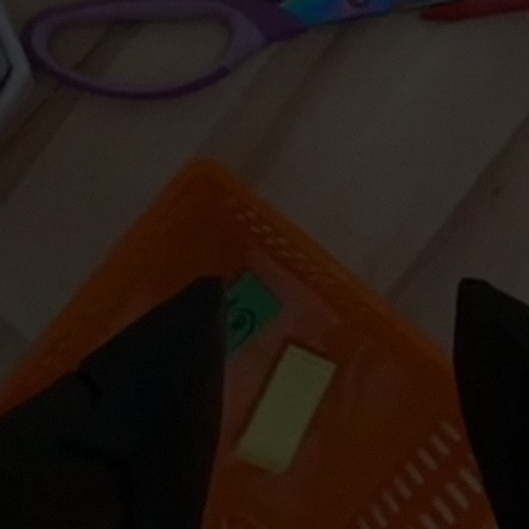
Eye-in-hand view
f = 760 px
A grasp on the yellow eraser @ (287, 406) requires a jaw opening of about two centimetres.
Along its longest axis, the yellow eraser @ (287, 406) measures five centimetres.
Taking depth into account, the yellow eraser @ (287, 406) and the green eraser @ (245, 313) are four centimetres apart.
